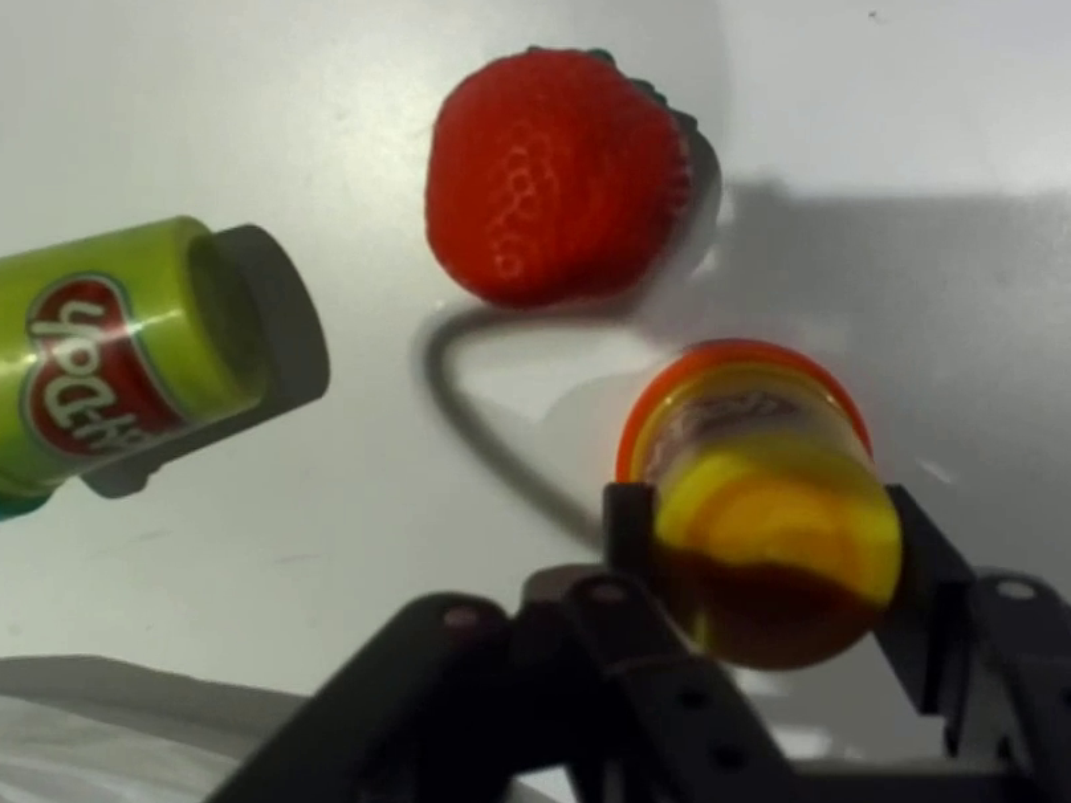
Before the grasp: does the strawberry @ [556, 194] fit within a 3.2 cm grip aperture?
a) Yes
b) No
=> b)
